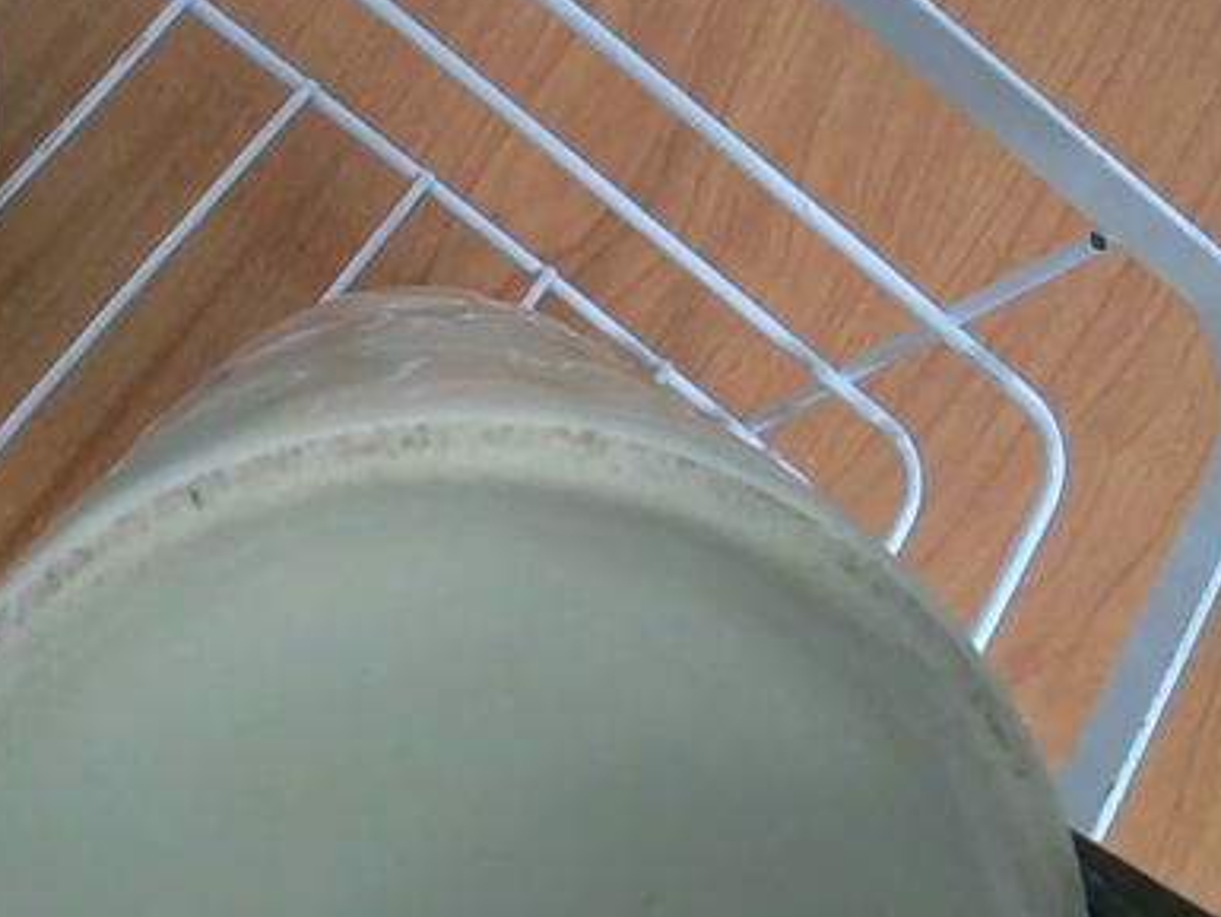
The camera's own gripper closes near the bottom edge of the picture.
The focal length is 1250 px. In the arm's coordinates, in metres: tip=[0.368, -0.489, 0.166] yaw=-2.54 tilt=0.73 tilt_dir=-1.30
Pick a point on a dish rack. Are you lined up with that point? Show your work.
Dish rack: at (1130, 220)
Spot straight below the gripper: (444, 892)
Error right in the picture ≈ 0.122 m
Error up in the picture ≈ 0.089 m
Picture right, in the arm's axes = (cos(yaw), sin(yaw)) = (cos(-2.54), sin(-2.54)) = (-0.824, -0.566)
Picture up, in the arm's axes = (-sin(yaw), cos(yaw)) = (0.566, -0.824)
Move = error right × picture right + error up × picture up = 0.122 × (-0.824, -0.566) + 0.089 × (0.566, -0.824) = (-0.050, -0.142) m
Target = tip + move = (0.368, -0.489) + (-0.050, -0.142) = (0.318, -0.631) m
Distance to move = √((-0.050)² + (-0.142)²) = 0.151 m
Lined up (within 0.02 m)? 0.151 ≥ 0.02, so no
